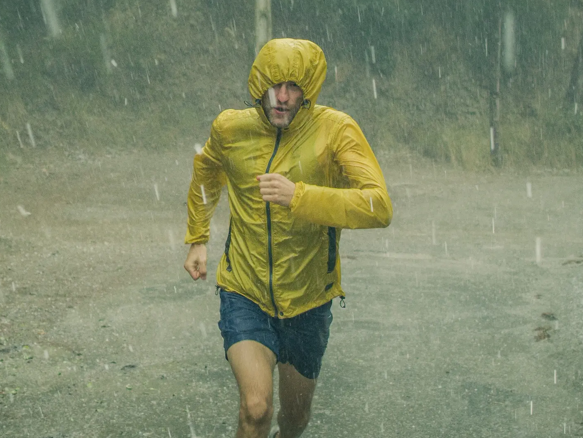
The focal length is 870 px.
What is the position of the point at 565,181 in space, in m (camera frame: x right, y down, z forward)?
(6.49, -0.88, 20.44)

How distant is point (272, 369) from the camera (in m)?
3.71

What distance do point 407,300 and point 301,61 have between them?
5407 millimetres

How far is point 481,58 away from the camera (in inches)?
1045

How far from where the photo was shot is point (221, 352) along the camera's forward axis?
6927 mm

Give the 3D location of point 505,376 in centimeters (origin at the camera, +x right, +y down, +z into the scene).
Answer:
(158, 116, 636)

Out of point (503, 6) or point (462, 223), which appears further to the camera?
point (503, 6)

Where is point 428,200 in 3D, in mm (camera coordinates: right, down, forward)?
(2727, -360, 17216)

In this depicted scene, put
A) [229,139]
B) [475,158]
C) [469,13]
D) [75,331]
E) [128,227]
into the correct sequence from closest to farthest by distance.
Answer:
[229,139], [75,331], [128,227], [475,158], [469,13]

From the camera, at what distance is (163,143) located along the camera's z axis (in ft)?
75.3

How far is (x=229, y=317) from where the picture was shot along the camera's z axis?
12.5 ft

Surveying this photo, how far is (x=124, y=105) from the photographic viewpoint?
2417cm

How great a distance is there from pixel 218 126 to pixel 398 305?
5028 mm

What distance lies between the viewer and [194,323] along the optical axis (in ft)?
25.7

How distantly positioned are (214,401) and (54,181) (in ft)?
44.1

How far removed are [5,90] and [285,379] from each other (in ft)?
68.0

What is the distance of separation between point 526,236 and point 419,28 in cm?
1492

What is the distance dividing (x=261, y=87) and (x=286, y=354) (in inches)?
47.4

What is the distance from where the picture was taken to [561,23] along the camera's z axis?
26844mm

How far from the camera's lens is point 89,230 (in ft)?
43.7

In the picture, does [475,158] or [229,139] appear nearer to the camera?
[229,139]

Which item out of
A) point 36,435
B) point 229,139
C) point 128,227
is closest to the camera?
point 229,139

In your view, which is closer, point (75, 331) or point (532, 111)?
point (75, 331)
